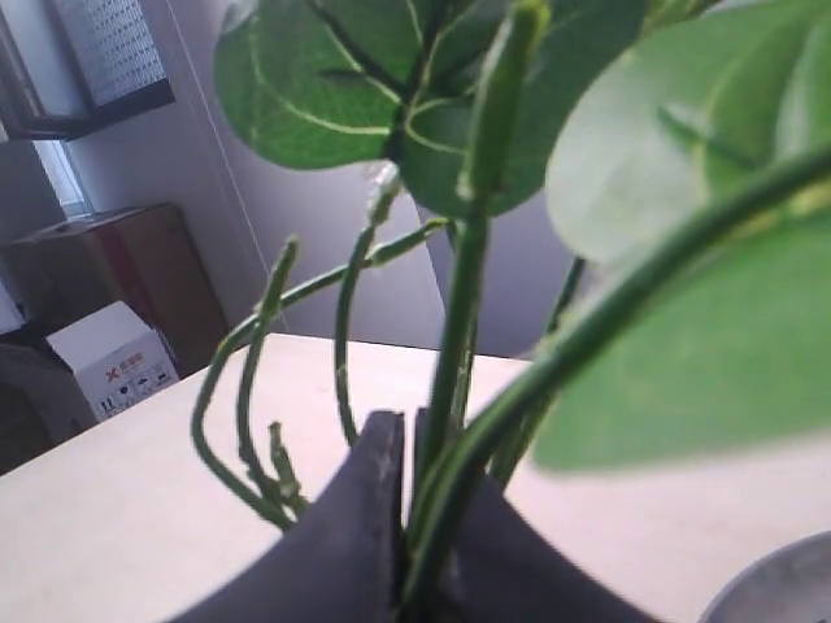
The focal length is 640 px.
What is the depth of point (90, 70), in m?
2.111
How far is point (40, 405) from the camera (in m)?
1.924
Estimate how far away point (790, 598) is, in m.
0.301
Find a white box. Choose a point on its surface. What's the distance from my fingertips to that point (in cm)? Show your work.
Where the fingertips would meet: at (410, 454), depth ≈ 12.0 cm
White box: at (108, 362), depth ≈ 176.2 cm
Forward = object depth - fingertip depth = 176.2 - 12.0 = 164.2 cm
Right of the fingertips ≈ -83.3 cm
Down from the fingertips ≈ 18.1 cm
Distance = √(forward² + right² + down²) = √(164.2² + (-83.3)² + 18.1²) = 185.0 cm
